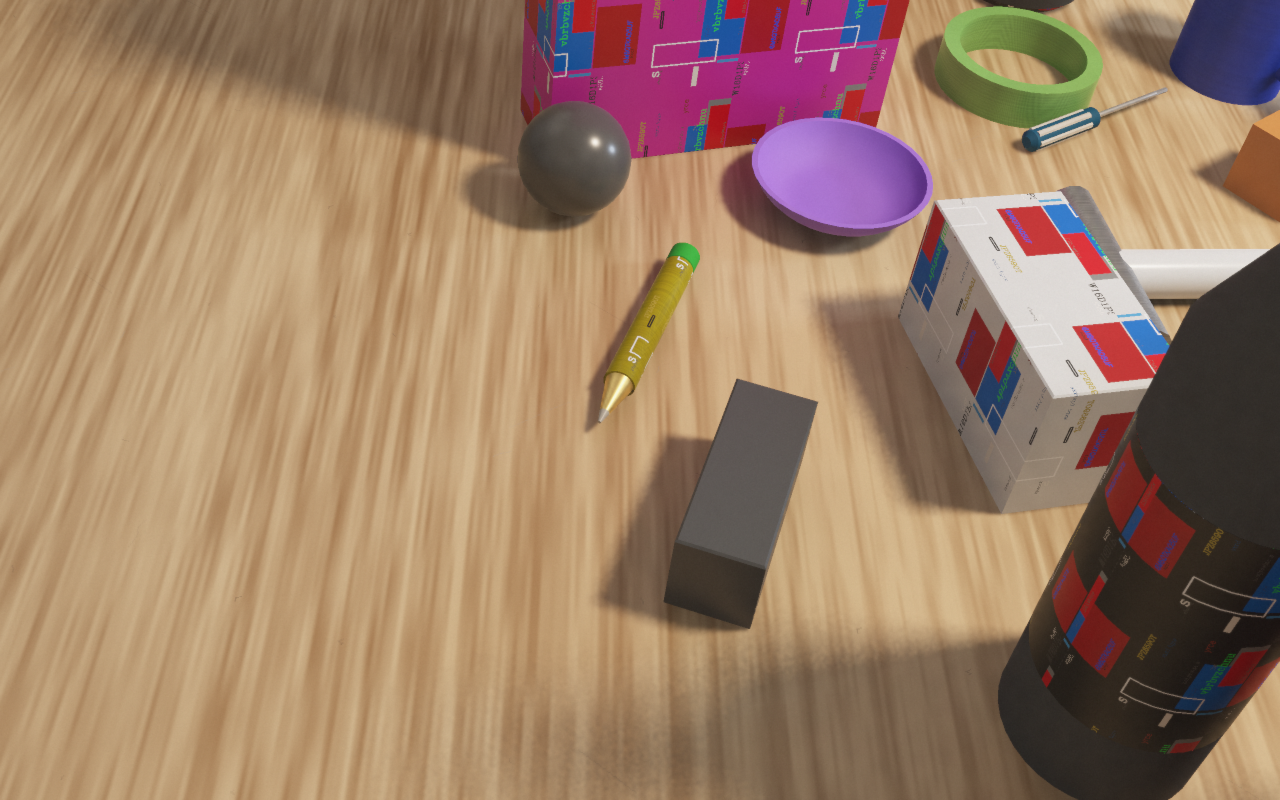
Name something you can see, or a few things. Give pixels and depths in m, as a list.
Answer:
- bowl (841, 176): 0.747 m
- marker (648, 327): 0.632 m

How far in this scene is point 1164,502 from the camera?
1.340 ft

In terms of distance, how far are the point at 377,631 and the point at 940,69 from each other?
498mm

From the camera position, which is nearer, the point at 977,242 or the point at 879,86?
the point at 977,242

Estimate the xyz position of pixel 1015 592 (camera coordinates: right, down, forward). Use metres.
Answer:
(0.153, 0.078, 0.565)

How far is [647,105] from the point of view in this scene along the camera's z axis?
72.3 centimetres

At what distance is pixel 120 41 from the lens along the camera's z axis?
775 millimetres

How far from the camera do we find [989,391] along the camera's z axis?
592mm

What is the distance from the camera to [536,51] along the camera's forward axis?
0.713 meters

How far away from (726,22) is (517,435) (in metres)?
0.250

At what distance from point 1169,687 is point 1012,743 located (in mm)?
84

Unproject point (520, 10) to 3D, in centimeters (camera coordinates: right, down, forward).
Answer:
(-7.2, -23.6, 84.0)

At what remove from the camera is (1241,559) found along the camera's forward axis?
40.0cm

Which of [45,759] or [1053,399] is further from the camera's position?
[1053,399]

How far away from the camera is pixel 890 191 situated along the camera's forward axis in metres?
0.738

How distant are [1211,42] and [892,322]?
32.2 cm

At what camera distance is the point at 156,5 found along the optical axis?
804mm

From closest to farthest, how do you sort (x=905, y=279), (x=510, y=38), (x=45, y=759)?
(x=45, y=759), (x=905, y=279), (x=510, y=38)
